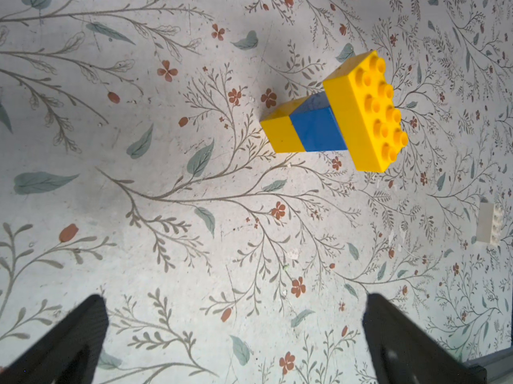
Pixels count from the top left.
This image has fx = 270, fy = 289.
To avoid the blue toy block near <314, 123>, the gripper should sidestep left.
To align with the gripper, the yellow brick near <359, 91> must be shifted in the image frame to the left.
